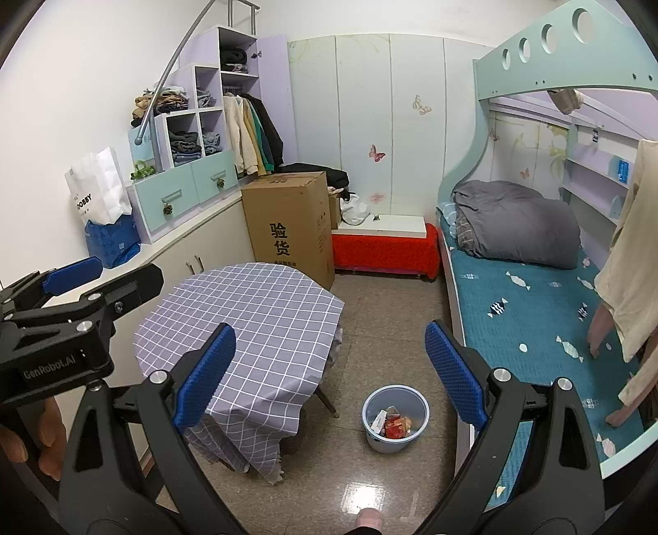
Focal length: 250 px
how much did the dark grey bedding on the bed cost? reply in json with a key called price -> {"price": "can't tell from the photo"}
Depth to the point at x=408, y=415, please. Roughly is fine. -> The z-distance from the camera to the point at x=408, y=415 is 0.88 meters.
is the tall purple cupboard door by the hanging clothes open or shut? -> it's open
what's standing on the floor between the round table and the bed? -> it's a small bucket-like bin with some rubbish in it.
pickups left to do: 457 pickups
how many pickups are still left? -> there are 457 pickups left to do.
How far is the point at x=318, y=87 beyond the checked tablecloth @ x=263, y=317 as seen from the camera? Roughly is fine. -> With the checked tablecloth @ x=263, y=317 set to zero depth, the point at x=318, y=87 sits at 0.99 meters.
